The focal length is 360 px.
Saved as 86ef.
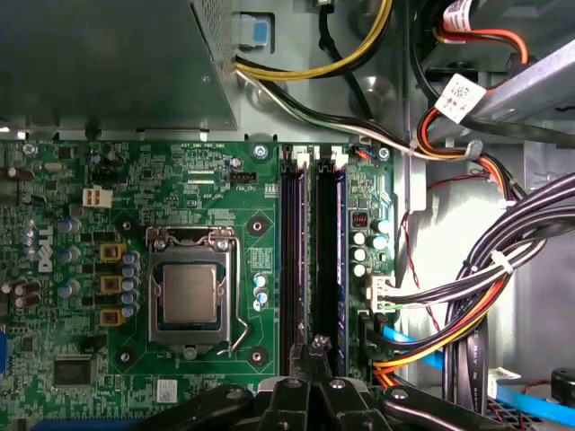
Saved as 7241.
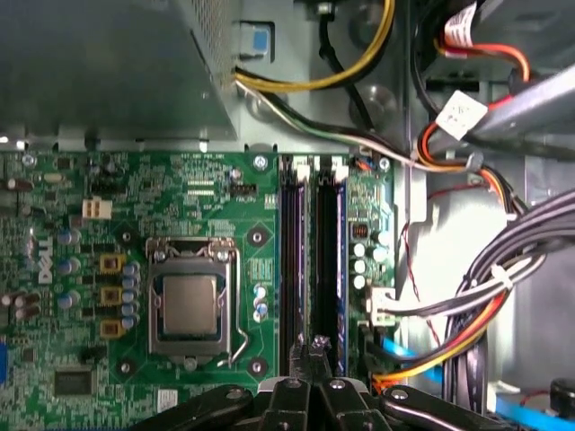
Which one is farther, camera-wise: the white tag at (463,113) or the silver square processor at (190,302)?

silver square processor

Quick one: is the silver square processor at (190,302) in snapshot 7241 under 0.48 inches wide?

nope

